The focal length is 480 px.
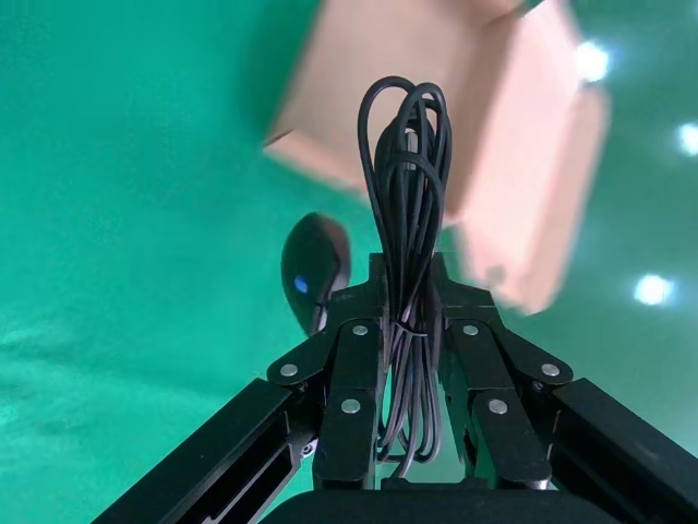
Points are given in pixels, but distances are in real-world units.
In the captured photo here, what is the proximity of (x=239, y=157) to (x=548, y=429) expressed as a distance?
0.34 m

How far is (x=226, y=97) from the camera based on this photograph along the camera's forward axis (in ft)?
1.25

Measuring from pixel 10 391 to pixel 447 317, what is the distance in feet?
1.11

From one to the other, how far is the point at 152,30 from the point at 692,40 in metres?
0.71

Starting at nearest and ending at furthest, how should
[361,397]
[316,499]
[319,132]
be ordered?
1. [316,499]
2. [361,397]
3. [319,132]

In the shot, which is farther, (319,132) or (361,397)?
(319,132)

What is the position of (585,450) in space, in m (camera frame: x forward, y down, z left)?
(0.085, 0.035, -0.044)

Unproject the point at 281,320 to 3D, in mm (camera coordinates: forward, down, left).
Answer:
(410, 50, 57)

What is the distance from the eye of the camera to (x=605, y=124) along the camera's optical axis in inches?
22.64

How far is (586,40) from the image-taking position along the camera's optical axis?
0.55 m

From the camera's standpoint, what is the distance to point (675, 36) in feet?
2.06

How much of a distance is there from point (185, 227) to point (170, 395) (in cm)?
13.1

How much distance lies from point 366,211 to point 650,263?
1.478ft

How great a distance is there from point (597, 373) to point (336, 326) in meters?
0.59

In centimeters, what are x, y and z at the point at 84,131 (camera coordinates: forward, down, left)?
(34.1, -9.0, 18.3)

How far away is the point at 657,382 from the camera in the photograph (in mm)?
658

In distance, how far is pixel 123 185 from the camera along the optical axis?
0.35 metres

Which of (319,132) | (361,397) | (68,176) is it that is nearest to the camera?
(361,397)

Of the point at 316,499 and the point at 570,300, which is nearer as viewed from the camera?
the point at 316,499

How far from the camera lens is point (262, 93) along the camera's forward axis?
0.39m

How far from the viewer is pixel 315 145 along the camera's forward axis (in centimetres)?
41.3

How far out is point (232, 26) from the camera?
37.8cm

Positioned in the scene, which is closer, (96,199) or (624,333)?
(96,199)
